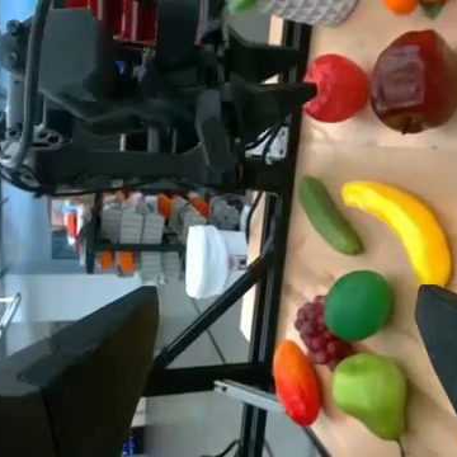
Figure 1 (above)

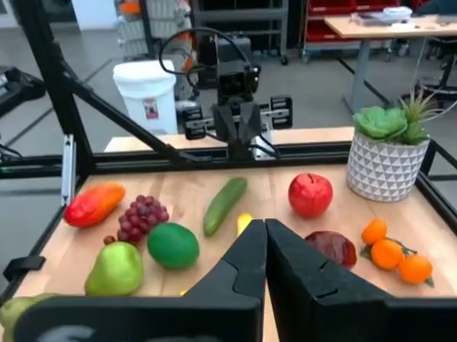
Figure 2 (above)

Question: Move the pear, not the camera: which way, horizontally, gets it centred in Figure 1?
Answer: left

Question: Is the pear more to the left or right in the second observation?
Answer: left

